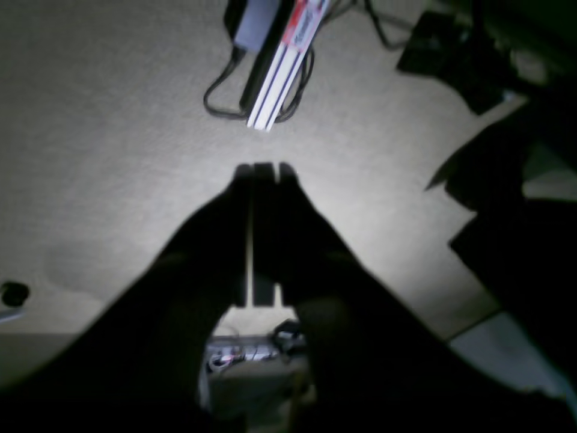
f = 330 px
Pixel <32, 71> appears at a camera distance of ten inches.
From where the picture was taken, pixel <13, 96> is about ten inches away.
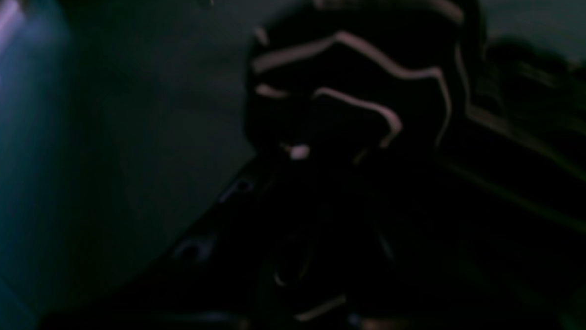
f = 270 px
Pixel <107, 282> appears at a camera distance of eight inches.
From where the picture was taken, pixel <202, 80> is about ten inches away.
